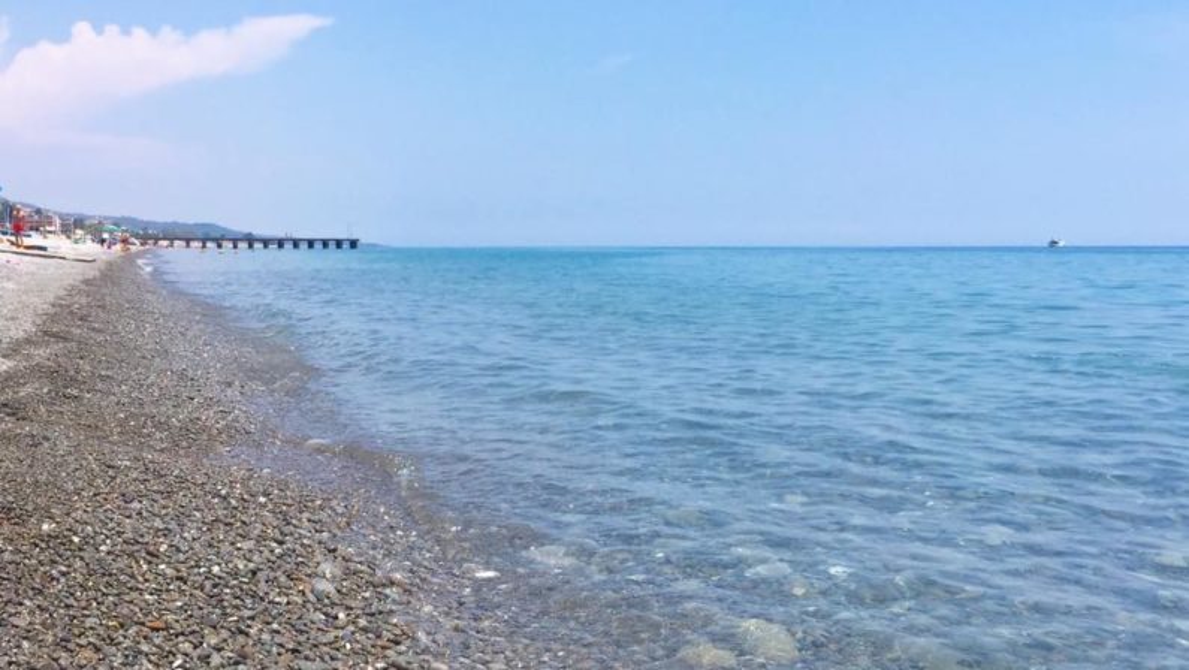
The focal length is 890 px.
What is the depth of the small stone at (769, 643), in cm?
573.8
